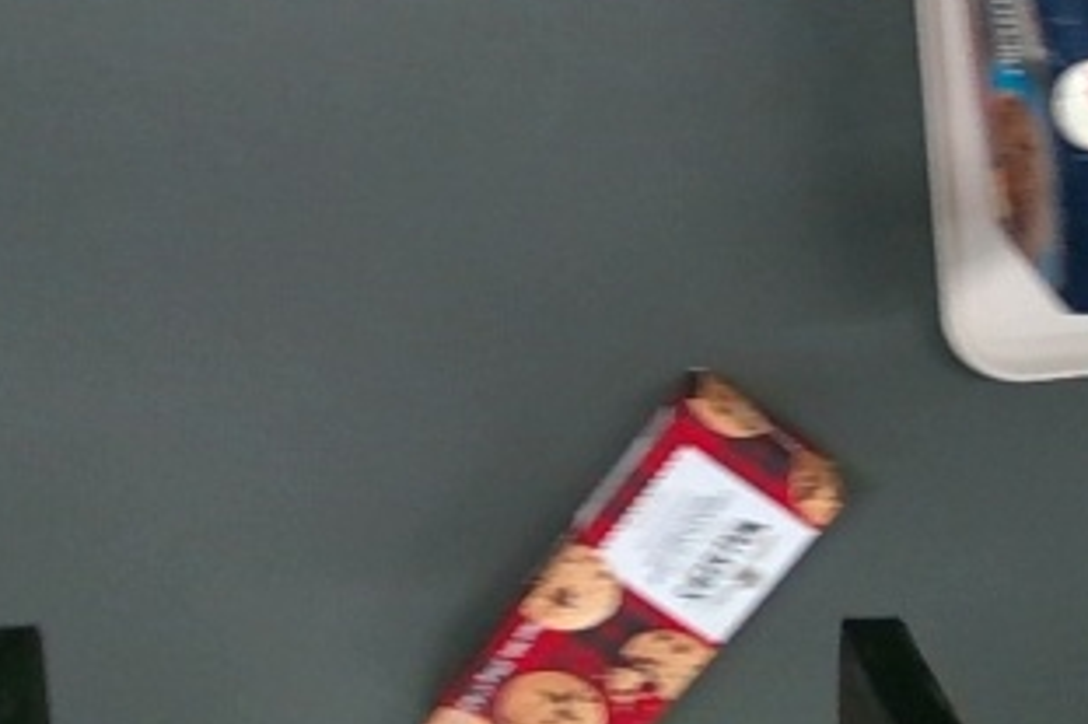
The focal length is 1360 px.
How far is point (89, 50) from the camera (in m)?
0.585
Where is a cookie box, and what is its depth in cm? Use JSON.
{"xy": [687, 536], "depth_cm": 56.4}
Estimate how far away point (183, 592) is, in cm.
64.8
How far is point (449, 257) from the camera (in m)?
0.598
